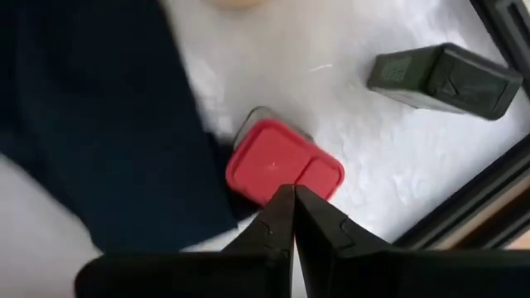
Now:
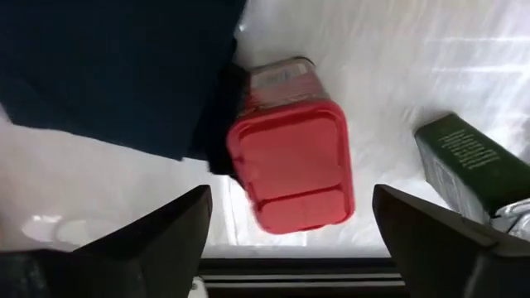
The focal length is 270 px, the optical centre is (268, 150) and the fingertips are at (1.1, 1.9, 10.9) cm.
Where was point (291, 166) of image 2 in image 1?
[275, 169]
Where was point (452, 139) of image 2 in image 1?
[386, 71]
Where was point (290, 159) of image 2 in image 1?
[270, 166]
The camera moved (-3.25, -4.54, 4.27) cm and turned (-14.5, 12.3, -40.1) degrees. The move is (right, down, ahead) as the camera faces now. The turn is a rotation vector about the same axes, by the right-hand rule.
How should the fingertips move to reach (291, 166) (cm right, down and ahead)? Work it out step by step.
Same point in image 1: (275, 169)
Lens distortion: small
Corrected for the turn = (275, 169) rotated by (14.5, -12.3, 40.1) degrees = (230, 85)
Parallax in y = 85 - 166 = -81 px
Pixels from centre = 85 - 150 = -65 px
Depth = (focal length * move down - pixels from centre * move ahead) / parallax = (270 * (-4.54) - (-65) * 4.27) / (-81) = (-1225.8 - (-277.55)) / (-81) = -948.25 / (-81) = 11.7 cm
Right of the camera = (x - centre x) * depth / focal length = (291 - 268) * 11.7 / 270 = 1.0 cm
Down from the camera = (y - centre y) * depth / focal length = (166 - 150) * 11.7 / 270 = 0.7 cm
From the fingertips = (right, down, depth) - fingertips = (1.0, 0.7, 11.7) - (1.1, 1.9, 10.9) = (-0.1, -1.2, 0.8) cm
Is that point where the fingertips would close? maybe
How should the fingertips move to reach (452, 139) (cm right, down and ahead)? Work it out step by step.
Same point in image 1: (386, 71)
Lens distortion: small
Corrected for the turn = (386, 71) rotated by (14.5, -12.3, 40.1) degrees = (376, 84)
Parallax in x = 376 - 452 = -76 px
Pixels from centre = 376 - 268 = 108 px
Depth = (focal length * move right - pixels from centre * move ahead) / parallax = (270 * (-3.25) - 108 * 4.27) / (-76) = (-877.5 - 461.16) / (-76) = -1338.66 / (-76) = 17.6 cm
Right of the camera = (x - centre x) * depth / focal length = (452 - 268) * 17.6 / 270 = 12.0 cm
Down from the camera = (y - centre y) * depth / focal length = (139 - 150) * 17.6 / 270 = -0.7 cm
From the fingertips = (right, down, depth) - fingertips = (12.0, -0.7, 17.6) - (1.1, 1.9, 10.9) = (10.9, -2.6, 6.7) cm
Is that point where the fingertips would close? no
